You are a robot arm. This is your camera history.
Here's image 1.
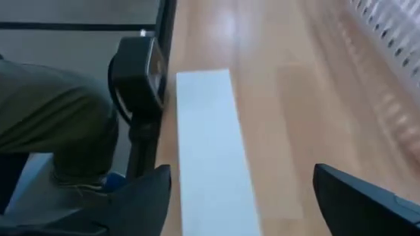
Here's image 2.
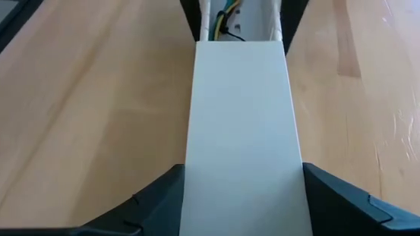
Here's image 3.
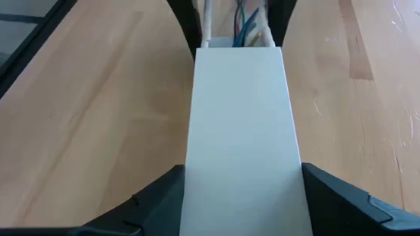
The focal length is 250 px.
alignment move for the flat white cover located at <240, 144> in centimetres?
0.5 centimetres to the left and 1.3 centimetres up
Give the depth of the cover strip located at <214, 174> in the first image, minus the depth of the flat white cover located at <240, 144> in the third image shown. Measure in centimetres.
9.2 centimetres
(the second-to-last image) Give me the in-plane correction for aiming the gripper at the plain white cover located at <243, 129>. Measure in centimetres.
0.4 centimetres to the left and 1.8 centimetres up
